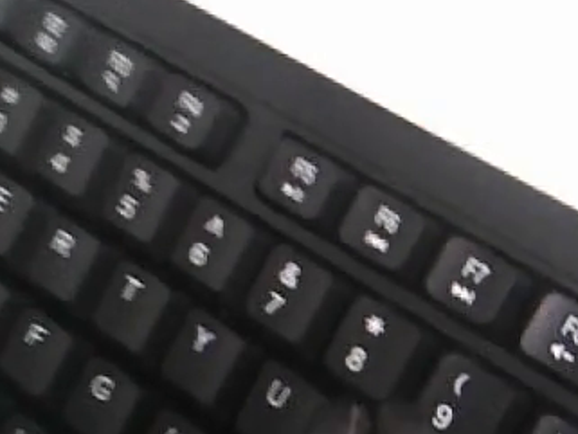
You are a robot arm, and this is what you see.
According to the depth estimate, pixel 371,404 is 15.8 centimeters from the camera.
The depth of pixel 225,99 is 18.0 centimeters.
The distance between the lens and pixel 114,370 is 17.9 centimeters.
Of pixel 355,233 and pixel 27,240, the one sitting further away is pixel 27,240.
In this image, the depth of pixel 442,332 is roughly 15.4 centimeters.
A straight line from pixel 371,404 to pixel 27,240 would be 8.3 centimeters long.
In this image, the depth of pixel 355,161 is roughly 16.7 centimeters.
